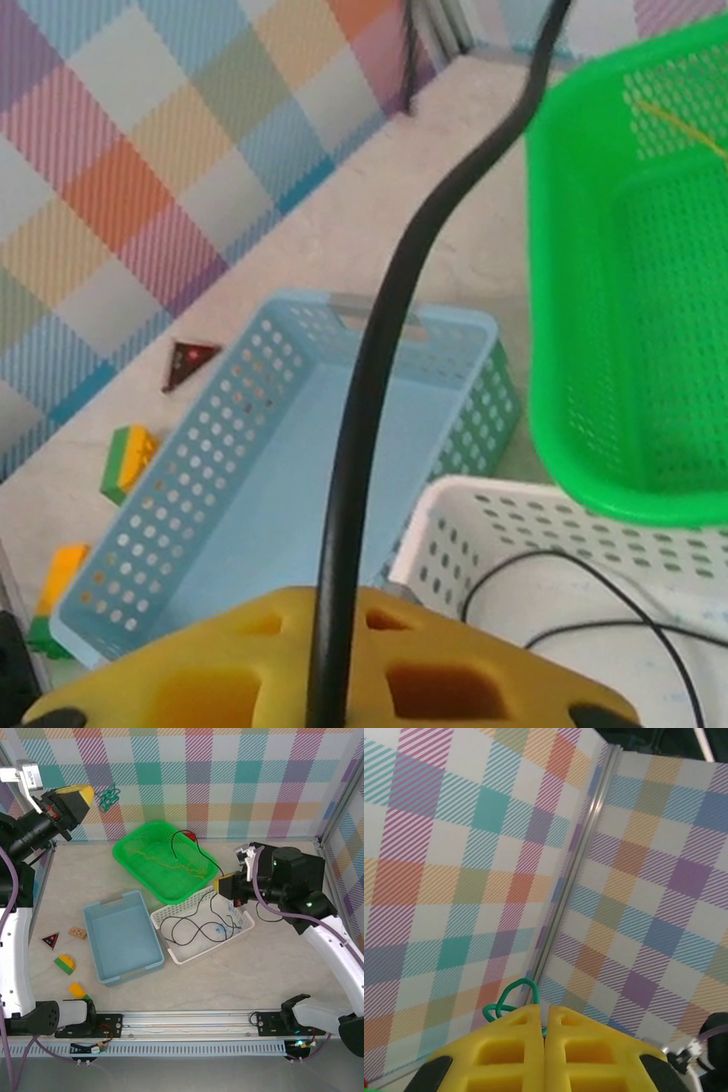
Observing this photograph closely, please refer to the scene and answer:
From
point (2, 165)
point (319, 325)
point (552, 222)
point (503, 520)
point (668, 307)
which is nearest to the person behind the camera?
point (503, 520)

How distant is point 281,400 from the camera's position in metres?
0.608

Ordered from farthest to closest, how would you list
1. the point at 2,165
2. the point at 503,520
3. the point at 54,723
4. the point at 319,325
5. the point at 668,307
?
1. the point at 2,165
2. the point at 319,325
3. the point at 668,307
4. the point at 503,520
5. the point at 54,723

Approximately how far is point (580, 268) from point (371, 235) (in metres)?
0.264

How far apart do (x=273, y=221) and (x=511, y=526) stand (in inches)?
21.43

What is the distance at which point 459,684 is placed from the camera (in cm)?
7.3

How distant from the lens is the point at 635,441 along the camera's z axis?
46.2cm

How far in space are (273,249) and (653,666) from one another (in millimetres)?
529

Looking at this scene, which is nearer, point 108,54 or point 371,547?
point 371,547

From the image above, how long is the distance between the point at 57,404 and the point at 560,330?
1.925ft

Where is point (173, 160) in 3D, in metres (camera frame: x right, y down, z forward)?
(-0.199, -0.213, 0.761)

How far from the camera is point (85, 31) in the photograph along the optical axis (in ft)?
2.164

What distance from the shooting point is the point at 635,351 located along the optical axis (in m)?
0.503

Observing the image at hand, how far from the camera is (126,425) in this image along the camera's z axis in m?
0.648

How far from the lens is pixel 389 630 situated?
0.080 meters

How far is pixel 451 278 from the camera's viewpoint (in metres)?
0.630

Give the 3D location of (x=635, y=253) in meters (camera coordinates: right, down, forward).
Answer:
(0.197, -0.081, 0.554)

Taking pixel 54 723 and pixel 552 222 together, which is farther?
pixel 552 222

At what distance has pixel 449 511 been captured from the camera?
417 millimetres

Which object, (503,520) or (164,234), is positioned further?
(164,234)

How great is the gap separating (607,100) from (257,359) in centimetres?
32.8

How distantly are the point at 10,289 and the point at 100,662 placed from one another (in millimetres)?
425

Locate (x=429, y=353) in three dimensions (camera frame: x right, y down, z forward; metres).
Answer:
(0.045, -0.008, 0.529)
